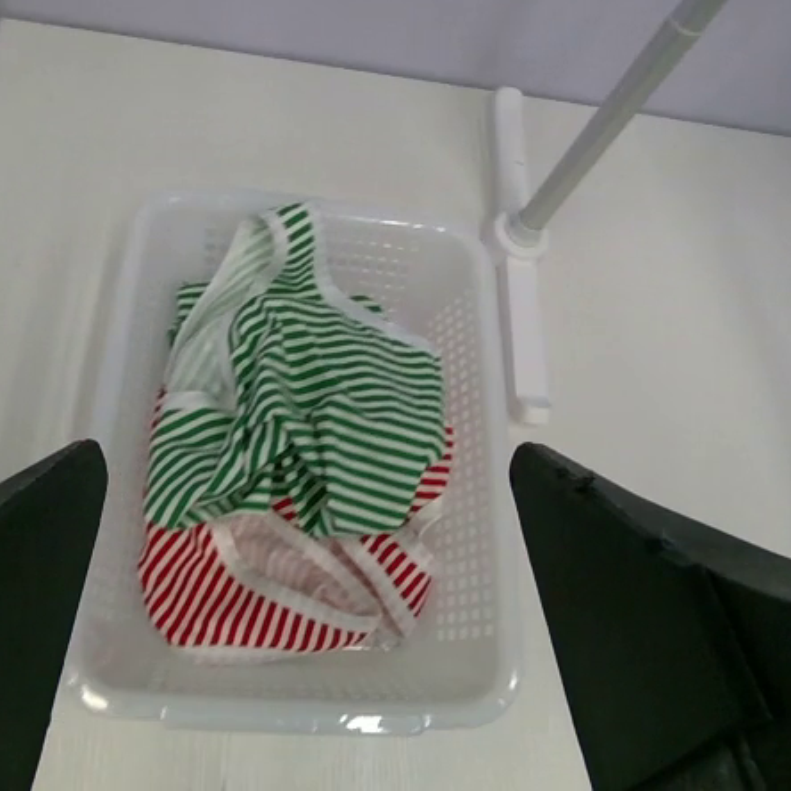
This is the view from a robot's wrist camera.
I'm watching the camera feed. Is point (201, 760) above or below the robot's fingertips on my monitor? Below.
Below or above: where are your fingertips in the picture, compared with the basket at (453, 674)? Above.
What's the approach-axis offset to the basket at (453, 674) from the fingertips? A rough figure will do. About 0.05 m.
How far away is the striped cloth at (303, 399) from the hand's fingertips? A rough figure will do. About 0.29 m.
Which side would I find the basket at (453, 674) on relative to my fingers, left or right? Right.
